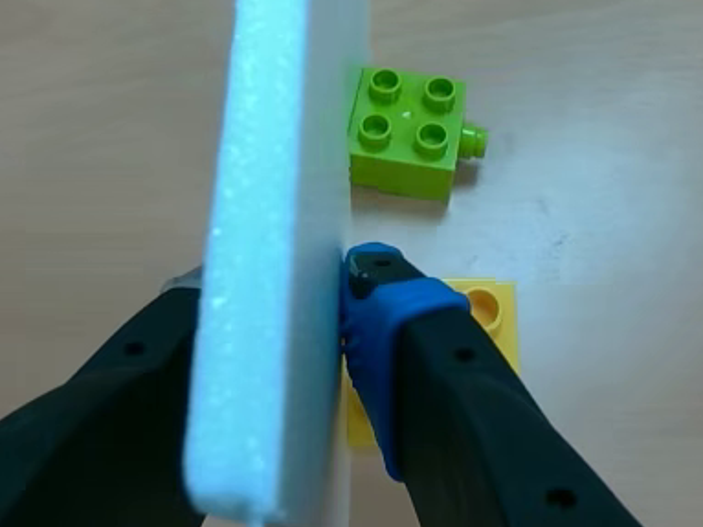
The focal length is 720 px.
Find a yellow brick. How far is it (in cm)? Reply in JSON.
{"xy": [498, 311], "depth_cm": 17.4}
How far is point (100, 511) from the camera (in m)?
0.079
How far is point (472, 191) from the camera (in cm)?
23.0
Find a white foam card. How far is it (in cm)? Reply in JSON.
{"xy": [283, 90], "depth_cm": 8.2}
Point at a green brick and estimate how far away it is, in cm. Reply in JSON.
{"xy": [412, 131], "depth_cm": 21.2}
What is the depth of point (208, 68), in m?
0.251
